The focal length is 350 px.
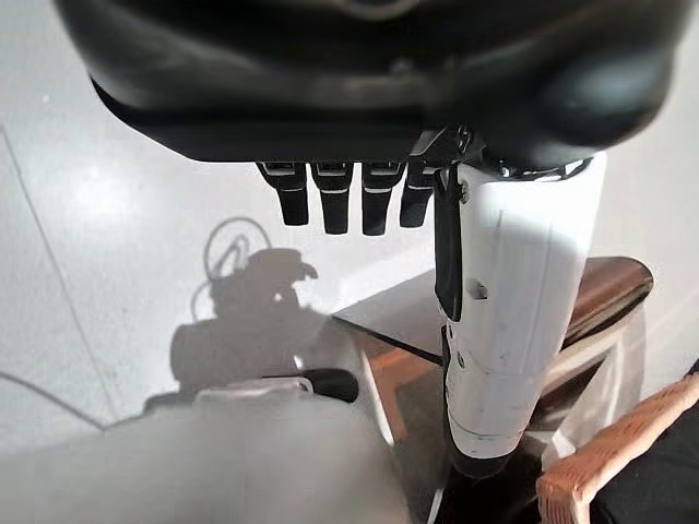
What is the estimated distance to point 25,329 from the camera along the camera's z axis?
49.2cm

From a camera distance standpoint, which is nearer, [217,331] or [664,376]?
[217,331]

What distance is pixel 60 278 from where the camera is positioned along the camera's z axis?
51.1 centimetres

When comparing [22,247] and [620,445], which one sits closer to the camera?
[620,445]

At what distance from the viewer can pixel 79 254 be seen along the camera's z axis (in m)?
0.521

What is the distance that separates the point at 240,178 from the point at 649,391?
93.9 centimetres

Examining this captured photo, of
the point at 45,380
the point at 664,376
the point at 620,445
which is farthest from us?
the point at 664,376

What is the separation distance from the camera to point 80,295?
51.4 cm

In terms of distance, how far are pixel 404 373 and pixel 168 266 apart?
16.82 inches

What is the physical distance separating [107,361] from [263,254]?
10.55 inches

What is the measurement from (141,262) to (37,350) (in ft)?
0.576

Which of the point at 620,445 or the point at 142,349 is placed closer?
the point at 620,445

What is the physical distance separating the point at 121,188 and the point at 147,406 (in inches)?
13.04

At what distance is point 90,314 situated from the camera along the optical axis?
1.688 ft

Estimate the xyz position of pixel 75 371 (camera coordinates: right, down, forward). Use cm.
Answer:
(-39.9, 16.3, 50.1)

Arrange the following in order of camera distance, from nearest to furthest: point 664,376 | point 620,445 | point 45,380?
point 620,445 < point 45,380 < point 664,376

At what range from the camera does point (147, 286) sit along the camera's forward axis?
53.9 cm

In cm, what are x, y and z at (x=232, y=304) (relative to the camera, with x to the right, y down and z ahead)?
(-20.2, 7.6, 56.8)

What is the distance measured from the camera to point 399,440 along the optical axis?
1.983ft

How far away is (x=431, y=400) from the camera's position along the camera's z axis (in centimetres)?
63.1

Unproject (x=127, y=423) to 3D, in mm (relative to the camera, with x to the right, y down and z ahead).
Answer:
(-331, 239, 508)

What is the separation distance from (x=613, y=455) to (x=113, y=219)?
664 millimetres

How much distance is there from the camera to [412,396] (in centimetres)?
62.3
